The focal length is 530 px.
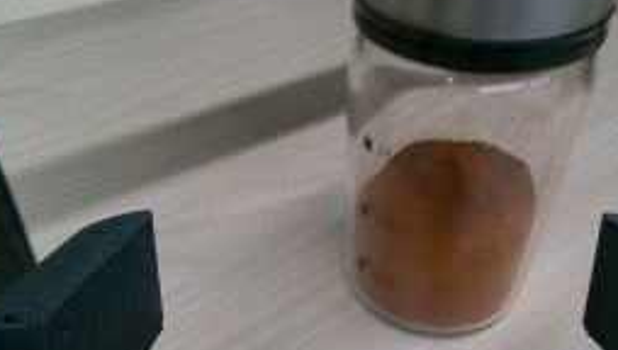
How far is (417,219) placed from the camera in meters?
0.106

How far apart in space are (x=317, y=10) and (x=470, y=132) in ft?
0.777

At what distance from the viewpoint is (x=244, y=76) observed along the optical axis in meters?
0.244

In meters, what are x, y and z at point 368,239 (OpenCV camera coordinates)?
(0.014, 0.015, 0.118)

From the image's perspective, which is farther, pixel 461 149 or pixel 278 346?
pixel 278 346

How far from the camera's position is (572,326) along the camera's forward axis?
4.98 inches

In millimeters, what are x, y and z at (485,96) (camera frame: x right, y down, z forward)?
(30, -13, 90)

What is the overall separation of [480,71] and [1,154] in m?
0.178

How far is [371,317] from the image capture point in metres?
0.130

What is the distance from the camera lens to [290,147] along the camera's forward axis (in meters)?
0.196

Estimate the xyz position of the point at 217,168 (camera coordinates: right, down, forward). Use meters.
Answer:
(-0.031, -0.002, 0.185)

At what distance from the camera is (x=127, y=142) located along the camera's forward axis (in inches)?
7.92

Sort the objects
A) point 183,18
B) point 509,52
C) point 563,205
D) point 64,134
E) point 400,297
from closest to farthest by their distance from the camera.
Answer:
point 509,52
point 400,297
point 563,205
point 64,134
point 183,18

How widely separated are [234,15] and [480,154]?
240 millimetres

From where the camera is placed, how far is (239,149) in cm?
19.5

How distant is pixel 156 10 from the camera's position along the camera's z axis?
31.7 cm

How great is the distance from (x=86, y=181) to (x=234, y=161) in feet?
0.165

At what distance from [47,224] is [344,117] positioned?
4.45 inches

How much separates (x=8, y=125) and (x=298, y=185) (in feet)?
0.402

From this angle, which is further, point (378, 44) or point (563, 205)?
point (563, 205)

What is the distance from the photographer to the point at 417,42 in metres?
0.089

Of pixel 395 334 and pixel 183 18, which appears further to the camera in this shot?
pixel 183 18

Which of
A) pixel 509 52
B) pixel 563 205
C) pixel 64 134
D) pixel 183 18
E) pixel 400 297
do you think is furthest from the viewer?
pixel 183 18
